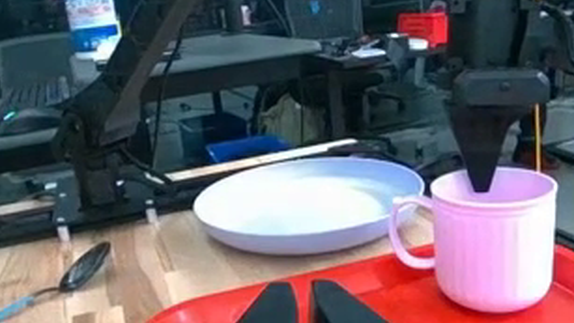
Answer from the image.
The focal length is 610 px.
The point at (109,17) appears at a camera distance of 140.4 cm.
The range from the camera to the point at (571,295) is 47.8 cm.
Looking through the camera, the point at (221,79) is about 123.1 cm away.
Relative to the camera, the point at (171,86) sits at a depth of 119.3 cm.
